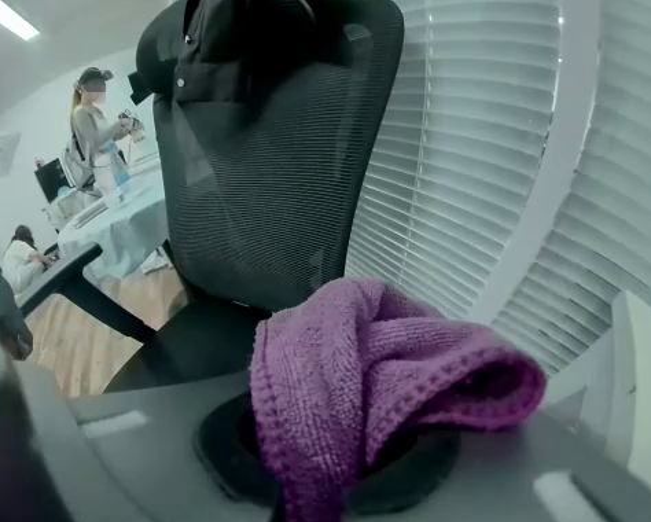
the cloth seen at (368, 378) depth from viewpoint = 6.3 cm.
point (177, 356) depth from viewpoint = 39.5 cm.
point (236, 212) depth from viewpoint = 32.4 cm.
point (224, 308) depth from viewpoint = 51.6 cm.
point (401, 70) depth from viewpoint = 21.6 cm.
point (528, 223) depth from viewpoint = 16.5 cm.
